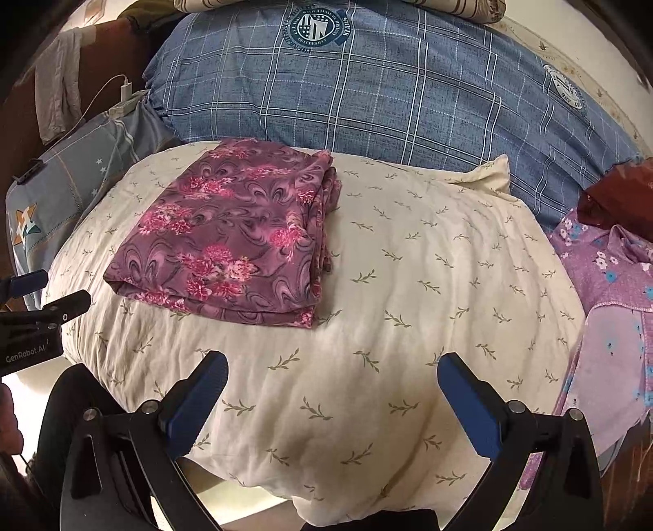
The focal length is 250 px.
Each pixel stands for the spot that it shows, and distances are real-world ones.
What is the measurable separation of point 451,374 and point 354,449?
10.7 centimetres

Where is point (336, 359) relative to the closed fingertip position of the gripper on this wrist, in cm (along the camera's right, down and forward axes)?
(0.4, 2.5, 6.0)

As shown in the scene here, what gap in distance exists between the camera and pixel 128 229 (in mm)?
257

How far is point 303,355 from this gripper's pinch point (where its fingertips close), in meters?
0.070

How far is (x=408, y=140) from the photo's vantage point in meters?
0.415

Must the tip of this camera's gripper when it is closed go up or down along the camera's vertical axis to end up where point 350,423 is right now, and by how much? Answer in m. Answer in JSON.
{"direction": "down", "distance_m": 0.067}

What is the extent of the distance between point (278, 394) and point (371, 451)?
0.082 metres

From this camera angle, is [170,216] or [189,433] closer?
[189,433]

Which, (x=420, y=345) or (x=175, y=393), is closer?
(x=175, y=393)

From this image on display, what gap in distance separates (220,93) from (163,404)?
0.623 metres

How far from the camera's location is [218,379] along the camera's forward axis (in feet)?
0.308

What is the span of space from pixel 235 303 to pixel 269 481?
0.467 feet

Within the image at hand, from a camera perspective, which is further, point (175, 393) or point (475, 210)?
point (475, 210)

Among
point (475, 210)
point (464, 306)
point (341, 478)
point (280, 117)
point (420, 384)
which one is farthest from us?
point (280, 117)

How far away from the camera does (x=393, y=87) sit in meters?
0.377

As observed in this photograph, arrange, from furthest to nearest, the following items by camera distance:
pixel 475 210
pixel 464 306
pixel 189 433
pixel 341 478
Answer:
pixel 475 210 → pixel 464 306 → pixel 341 478 → pixel 189 433

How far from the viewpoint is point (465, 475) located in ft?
0.454

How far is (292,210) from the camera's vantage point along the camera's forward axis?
0.730 feet

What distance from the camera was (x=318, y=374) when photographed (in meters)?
0.182

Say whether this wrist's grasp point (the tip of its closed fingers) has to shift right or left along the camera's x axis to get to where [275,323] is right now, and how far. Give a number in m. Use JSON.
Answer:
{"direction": "left", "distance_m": 0.044}

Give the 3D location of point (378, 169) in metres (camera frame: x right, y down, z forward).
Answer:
(0.082, -0.185, 0.391)

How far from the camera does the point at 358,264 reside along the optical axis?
24.9 cm

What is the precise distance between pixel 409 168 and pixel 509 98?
0.285 meters

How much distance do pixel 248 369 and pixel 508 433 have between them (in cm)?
17.9

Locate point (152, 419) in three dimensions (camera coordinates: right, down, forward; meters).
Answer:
(-0.056, 0.044, 0.056)

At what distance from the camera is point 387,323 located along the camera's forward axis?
0.697ft

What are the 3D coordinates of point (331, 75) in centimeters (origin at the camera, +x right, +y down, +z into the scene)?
(0.1, -41.2, 38.6)
